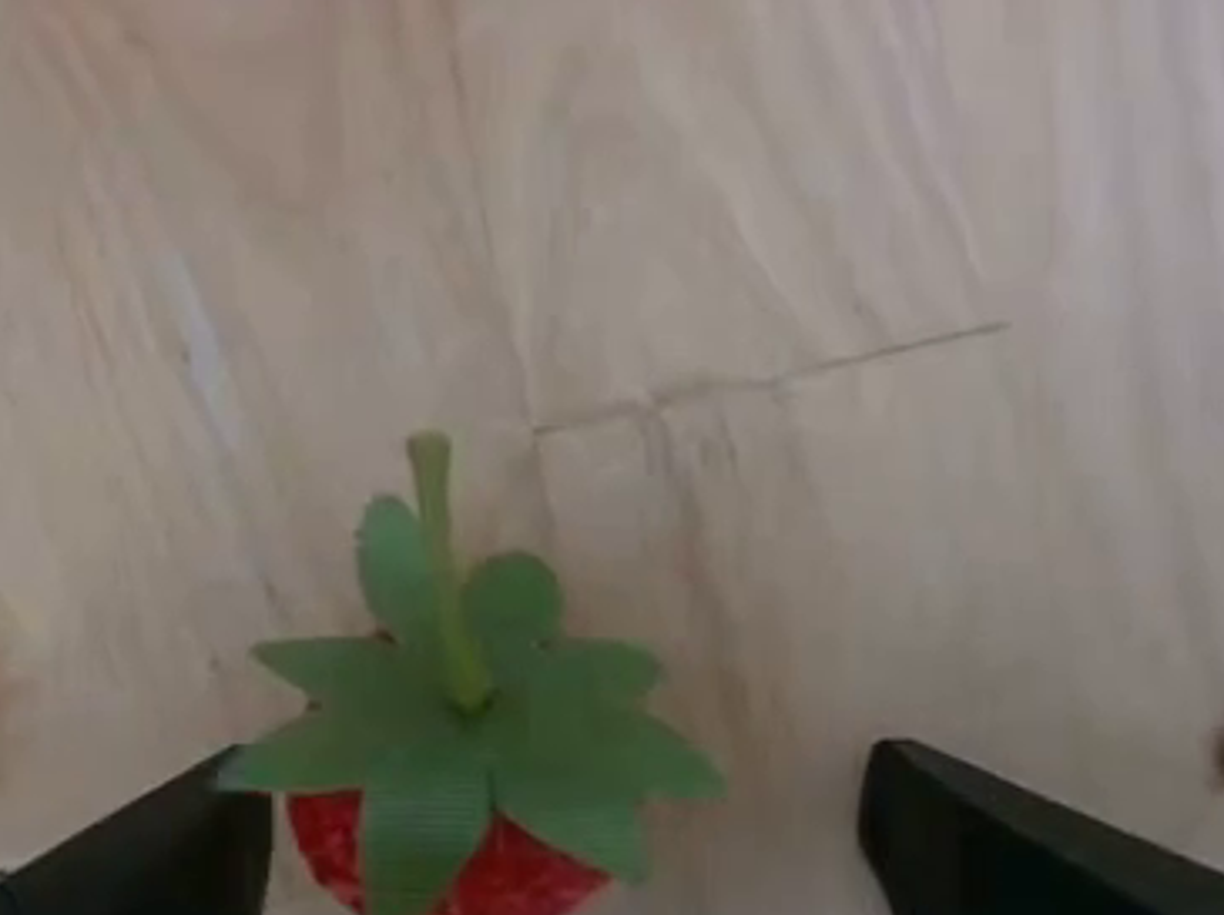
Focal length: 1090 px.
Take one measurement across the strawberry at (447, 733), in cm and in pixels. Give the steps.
Real size ≈ 3.3 cm
Endpoints: (312, 865), (558, 627)
Apparent size = √((558 − 312)² + (865 − 627)²) = 342 px
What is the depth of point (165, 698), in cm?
12.0
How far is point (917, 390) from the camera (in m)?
0.106
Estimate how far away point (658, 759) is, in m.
0.096
